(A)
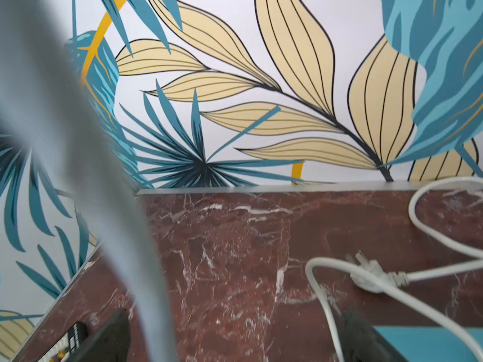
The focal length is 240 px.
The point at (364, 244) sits 340mm from the camera.
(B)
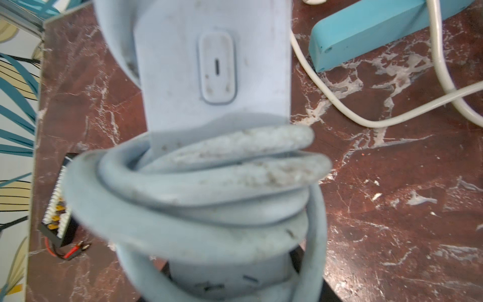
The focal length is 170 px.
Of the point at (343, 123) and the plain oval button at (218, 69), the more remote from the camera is the point at (343, 123).
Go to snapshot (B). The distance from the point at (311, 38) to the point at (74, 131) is 443mm.
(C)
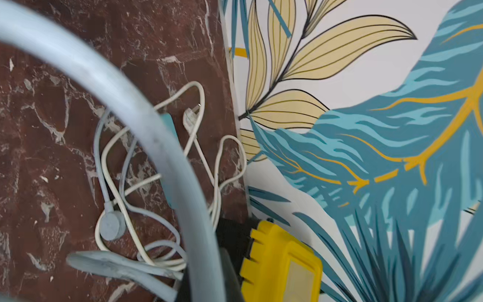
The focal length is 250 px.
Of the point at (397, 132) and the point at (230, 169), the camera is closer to the point at (397, 132).
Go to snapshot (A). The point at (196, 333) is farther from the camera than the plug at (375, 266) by 55mm.
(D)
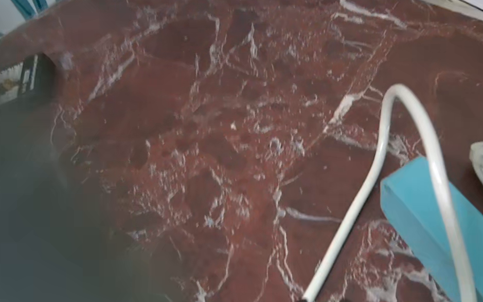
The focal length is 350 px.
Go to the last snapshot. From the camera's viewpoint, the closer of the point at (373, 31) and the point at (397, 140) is the point at (397, 140).
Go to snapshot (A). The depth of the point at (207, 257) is 429mm.
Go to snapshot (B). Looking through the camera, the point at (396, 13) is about 161mm away.
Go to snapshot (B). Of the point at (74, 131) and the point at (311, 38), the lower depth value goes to the point at (311, 38).
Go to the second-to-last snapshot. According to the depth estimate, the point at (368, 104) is 461mm from the camera.
